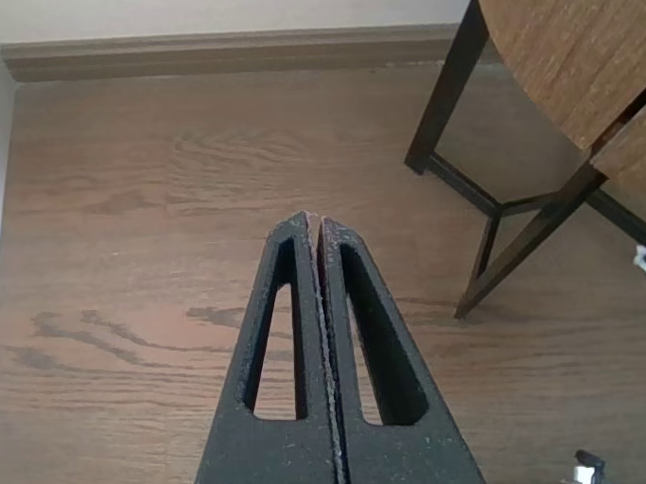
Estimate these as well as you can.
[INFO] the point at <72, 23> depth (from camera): 79 centimeters
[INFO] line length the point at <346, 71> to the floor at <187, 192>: 30 centimeters
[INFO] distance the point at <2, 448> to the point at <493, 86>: 82 centimeters
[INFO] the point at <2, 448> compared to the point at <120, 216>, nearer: the point at <2, 448>
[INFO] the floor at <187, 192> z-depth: 84 centimeters
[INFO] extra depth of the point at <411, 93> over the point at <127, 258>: 13 centimeters
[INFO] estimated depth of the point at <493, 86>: 94 centimeters
